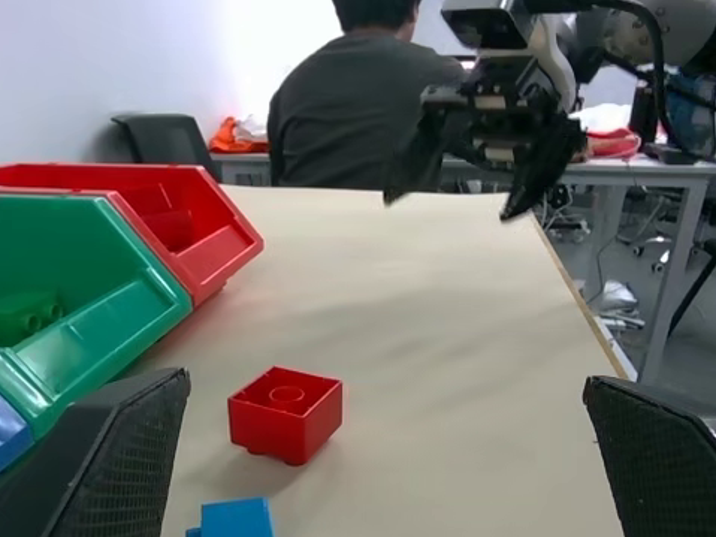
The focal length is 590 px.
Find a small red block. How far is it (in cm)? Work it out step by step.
Location: (289, 412)
Opposite edges: (230, 404), (338, 427)
Span in pixels = sqrt((338 - 230)**2 + (427 - 404)**2) = 110 px
True span ~ 4.3 cm
Distance from the camera = focal length * true span / span in pixels = 590 * 4.3 / 110 = 23.1 cm
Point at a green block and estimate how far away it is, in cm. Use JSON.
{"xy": [56, 367], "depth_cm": 20.3}
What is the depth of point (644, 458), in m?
0.08
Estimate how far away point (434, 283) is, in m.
0.42
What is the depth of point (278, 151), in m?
1.16
